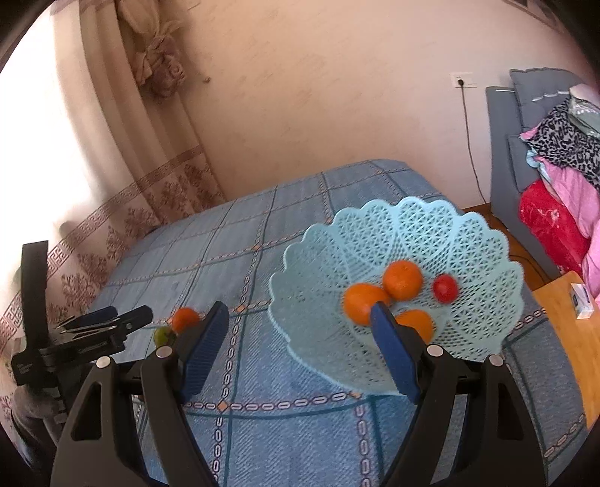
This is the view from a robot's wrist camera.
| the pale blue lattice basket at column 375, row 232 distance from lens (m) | 0.260 |
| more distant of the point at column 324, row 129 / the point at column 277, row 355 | point at column 324, row 129 |
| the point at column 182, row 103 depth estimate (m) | 0.980 |
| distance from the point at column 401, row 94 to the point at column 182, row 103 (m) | 1.169 |
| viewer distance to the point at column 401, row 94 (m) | 0.909 |
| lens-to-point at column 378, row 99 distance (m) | 0.943 |
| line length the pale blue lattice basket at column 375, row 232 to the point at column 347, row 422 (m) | 0.203 |
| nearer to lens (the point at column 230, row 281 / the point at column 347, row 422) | point at column 347, row 422 |
